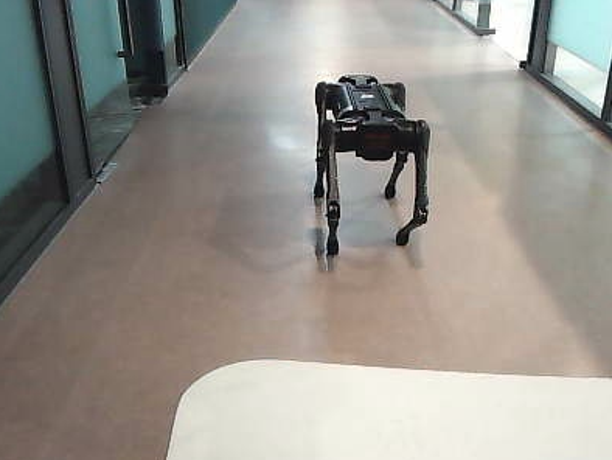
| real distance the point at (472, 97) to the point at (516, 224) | 1.86 meters |
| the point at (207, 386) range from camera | 0.41 meters |
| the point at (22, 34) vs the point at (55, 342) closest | the point at (55, 342) |
